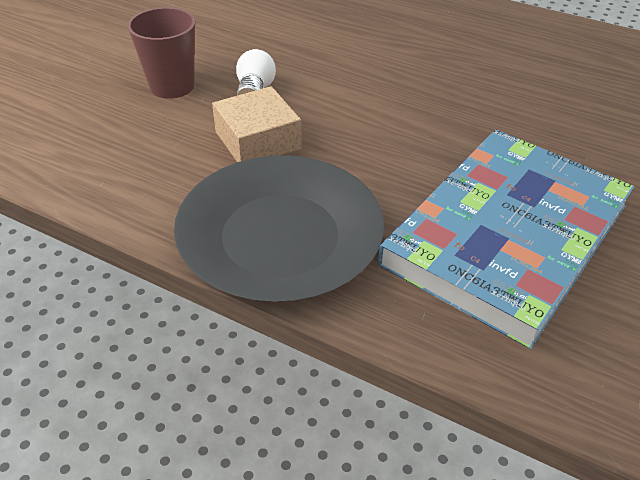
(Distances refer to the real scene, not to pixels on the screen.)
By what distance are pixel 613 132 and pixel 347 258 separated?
34.3 cm

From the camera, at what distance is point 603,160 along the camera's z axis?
65.9cm

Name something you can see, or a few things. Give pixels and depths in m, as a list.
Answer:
- book [507, 234]: 0.550 m
- bulb [254, 71]: 0.702 m

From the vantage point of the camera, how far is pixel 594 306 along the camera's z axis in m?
0.528

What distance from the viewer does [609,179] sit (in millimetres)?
601

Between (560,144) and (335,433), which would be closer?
(560,144)

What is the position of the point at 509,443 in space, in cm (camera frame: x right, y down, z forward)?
(13.4, 14.4, 46.9)

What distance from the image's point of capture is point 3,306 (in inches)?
57.18

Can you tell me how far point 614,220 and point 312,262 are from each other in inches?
10.90

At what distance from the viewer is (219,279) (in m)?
0.521

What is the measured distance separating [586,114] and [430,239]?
0.292 meters

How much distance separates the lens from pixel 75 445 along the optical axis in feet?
4.021

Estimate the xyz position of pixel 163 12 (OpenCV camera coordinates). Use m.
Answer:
(-0.168, -0.244, 0.714)

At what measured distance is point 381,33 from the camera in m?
0.834

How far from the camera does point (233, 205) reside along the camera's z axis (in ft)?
1.961

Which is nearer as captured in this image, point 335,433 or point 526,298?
point 526,298

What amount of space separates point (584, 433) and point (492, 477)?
808 millimetres

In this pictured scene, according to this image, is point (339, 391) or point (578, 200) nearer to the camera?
point (578, 200)
